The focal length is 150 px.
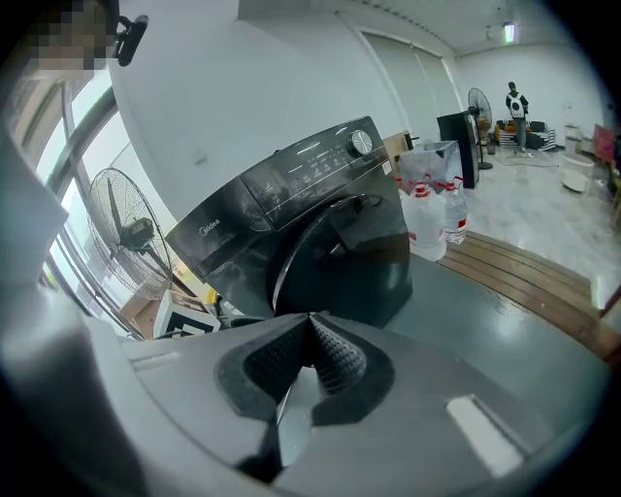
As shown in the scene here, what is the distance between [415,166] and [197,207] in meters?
1.608

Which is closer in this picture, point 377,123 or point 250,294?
point 250,294

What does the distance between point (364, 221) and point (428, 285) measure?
2.233 feet

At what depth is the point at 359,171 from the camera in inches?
13.11

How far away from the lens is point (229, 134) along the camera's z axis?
0.761 meters

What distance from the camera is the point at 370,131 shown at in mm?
320

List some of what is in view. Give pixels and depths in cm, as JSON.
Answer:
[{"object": "black washing machine", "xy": [282, 185], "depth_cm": 27.7}]

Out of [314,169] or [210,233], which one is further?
[314,169]

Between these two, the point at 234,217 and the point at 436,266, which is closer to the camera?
the point at 234,217

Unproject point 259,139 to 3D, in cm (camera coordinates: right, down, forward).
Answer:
(-35.0, -70.5, 84.2)

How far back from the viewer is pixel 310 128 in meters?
0.930

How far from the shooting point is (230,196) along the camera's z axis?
0.242 metres

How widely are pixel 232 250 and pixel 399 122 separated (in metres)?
1.955

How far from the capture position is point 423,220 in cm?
75.4

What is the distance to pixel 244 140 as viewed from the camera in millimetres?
809

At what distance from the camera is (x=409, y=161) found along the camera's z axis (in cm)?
113.0

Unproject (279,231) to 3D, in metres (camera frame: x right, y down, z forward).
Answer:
(-0.064, -0.024, 0.298)

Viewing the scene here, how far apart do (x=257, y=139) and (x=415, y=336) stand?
1.468 metres
